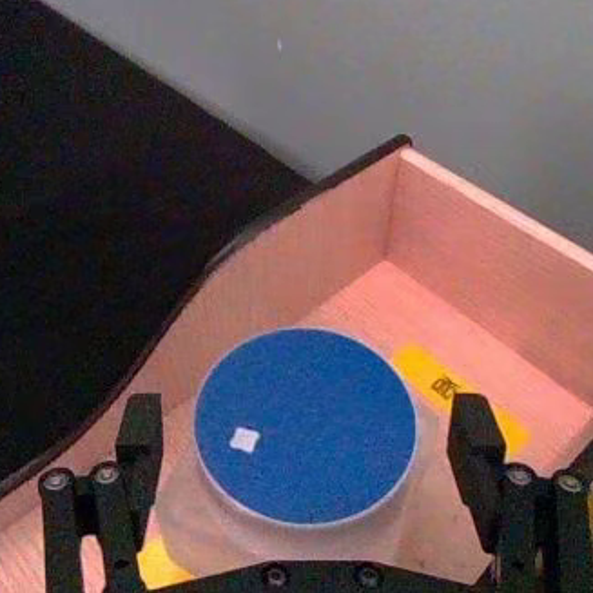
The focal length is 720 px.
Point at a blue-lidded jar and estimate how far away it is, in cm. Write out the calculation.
Position in the image: (303, 430)
Edge pixels: (193, 431), (405, 493)
Apparent span = √((405 − 193)² + (493 − 431)²) = 221 px
Real span ≈ 5.0 cm
Distance from the camera = focal length × real span / apparent span = 720 × 5.0 / 221 = 16.3 cm
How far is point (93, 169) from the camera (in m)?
0.465
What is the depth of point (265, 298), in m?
0.238
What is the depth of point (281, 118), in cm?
46.1
